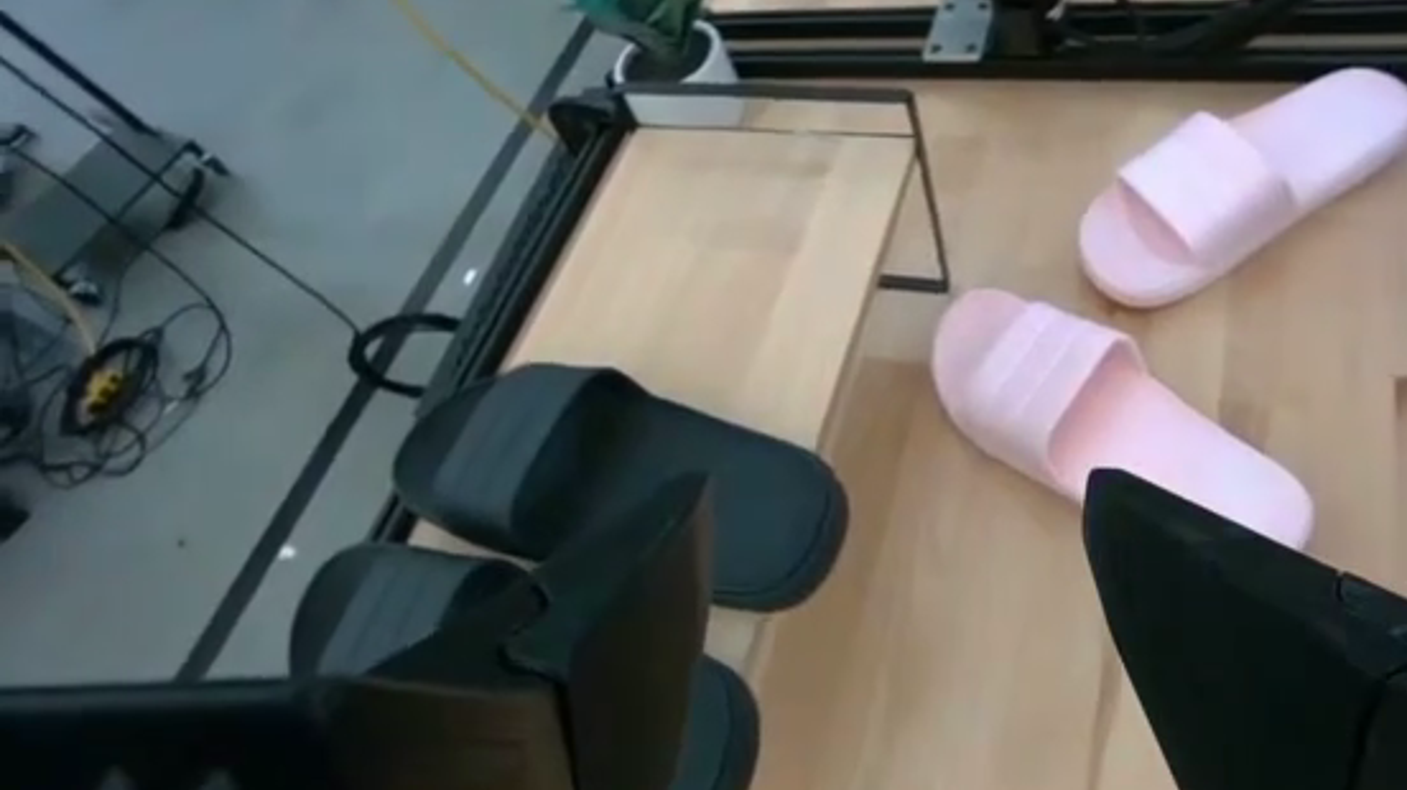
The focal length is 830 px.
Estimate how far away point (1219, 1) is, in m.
0.674
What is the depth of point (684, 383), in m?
0.434
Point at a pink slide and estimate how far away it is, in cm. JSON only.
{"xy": [1237, 177], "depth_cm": 52.5}
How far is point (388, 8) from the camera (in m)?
2.879
